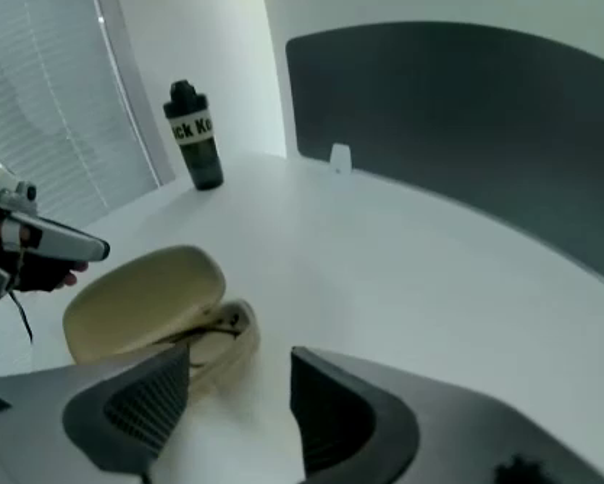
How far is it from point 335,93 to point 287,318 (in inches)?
14.10

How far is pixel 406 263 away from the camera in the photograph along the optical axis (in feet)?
0.838

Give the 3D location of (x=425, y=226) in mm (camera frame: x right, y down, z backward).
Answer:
(173, -20, -302)

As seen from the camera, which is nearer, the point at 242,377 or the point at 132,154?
the point at 242,377

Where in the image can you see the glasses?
(217, 328)

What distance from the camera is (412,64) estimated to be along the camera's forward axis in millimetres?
246

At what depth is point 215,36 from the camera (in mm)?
398

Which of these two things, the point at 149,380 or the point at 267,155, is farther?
the point at 267,155

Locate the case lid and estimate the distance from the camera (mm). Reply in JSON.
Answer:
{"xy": [138, 299], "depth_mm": 167}

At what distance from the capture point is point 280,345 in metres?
0.185

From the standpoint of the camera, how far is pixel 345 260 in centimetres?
26.1

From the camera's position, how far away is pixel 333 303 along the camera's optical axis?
0.219 m

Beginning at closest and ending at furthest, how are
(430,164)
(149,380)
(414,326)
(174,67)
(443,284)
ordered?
(149,380) < (414,326) < (443,284) < (430,164) < (174,67)

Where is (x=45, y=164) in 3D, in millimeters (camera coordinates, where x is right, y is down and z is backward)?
(-537, -174, -248)

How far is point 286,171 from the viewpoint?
45.3 centimetres

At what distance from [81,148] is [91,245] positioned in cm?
37.7

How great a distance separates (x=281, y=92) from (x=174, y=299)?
2.145 feet

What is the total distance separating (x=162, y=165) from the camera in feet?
1.520

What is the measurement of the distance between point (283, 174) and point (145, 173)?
0.354 metres
